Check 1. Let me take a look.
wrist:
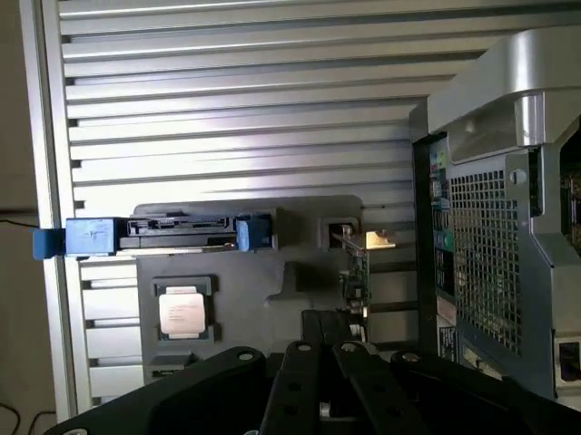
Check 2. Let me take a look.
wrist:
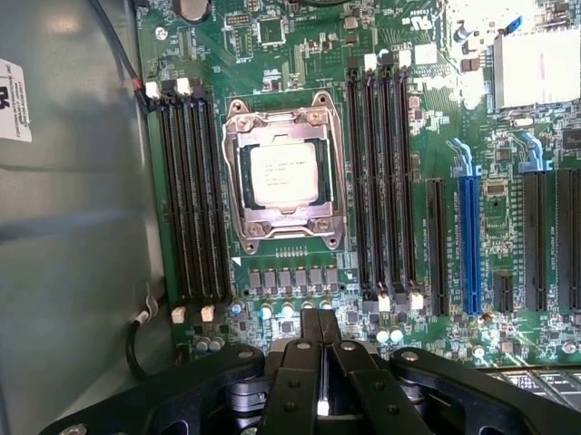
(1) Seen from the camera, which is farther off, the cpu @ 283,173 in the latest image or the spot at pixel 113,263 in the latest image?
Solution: The cpu @ 283,173 in the latest image.
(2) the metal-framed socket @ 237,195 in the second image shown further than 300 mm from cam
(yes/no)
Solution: No.
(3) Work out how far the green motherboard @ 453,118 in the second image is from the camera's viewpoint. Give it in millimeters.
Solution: 226 mm.
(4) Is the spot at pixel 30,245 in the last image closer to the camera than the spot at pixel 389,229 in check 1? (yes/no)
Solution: Yes.
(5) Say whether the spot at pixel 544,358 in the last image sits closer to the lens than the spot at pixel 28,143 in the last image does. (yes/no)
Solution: No.
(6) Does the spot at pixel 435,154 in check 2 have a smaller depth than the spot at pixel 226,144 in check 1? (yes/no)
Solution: Yes.
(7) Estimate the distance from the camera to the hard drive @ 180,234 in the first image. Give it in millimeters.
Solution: 192 mm.
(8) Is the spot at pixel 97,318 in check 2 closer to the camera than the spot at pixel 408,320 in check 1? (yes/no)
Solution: Yes.
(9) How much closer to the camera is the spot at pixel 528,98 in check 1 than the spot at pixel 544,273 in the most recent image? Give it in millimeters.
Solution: 42 mm.
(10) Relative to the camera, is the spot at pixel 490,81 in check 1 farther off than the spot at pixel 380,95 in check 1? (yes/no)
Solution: No.
